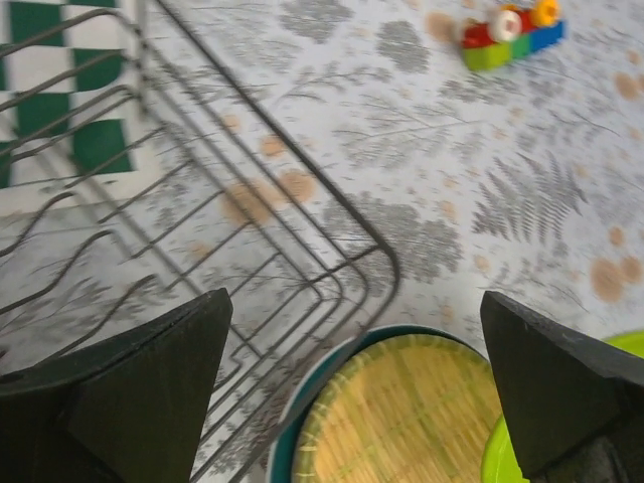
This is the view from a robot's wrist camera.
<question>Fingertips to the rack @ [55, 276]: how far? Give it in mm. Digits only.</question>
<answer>235</answer>
